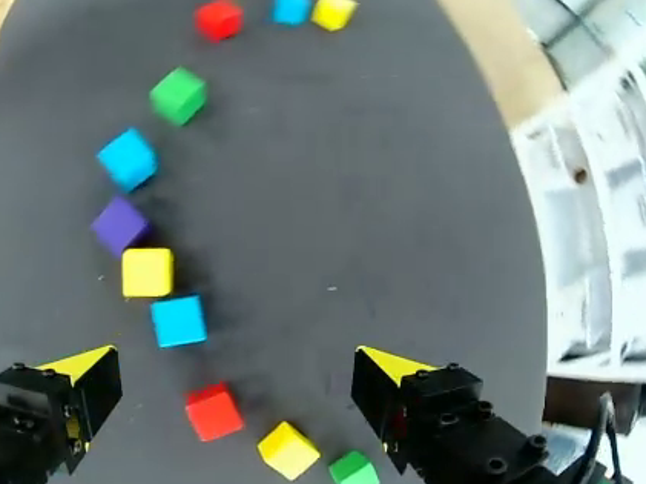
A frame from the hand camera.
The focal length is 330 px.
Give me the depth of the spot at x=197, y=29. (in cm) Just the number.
26.3

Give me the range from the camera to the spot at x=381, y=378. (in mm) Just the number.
91

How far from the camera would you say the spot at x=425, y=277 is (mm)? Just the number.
292

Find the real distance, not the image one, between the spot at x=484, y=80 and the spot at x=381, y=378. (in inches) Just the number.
18.5

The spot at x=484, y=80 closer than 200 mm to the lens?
no

